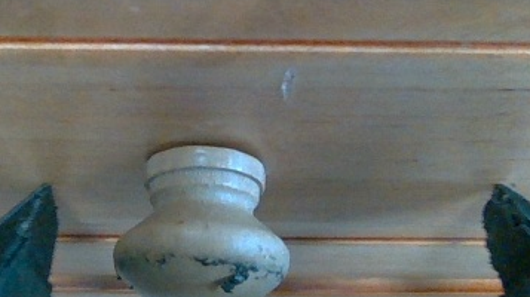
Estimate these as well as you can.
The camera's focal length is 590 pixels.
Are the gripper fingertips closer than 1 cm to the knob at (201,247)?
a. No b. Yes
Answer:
a
